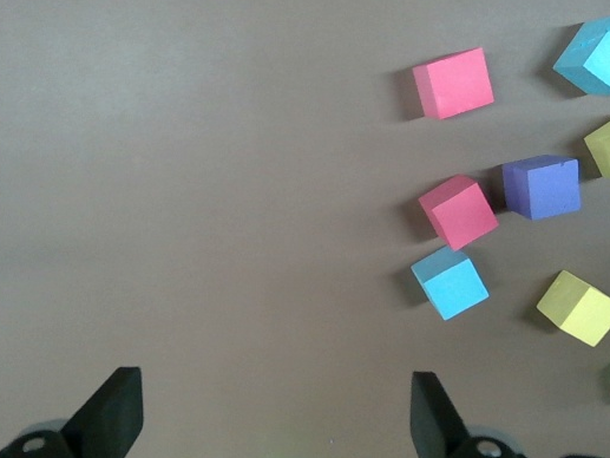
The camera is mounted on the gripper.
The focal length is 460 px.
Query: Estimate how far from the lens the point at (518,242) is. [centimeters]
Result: 59.3
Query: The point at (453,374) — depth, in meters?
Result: 0.643
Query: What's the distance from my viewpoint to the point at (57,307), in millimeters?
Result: 593
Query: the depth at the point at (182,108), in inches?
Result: 20.9
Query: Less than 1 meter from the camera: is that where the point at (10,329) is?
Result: Yes.
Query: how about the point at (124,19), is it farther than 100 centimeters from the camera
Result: No.
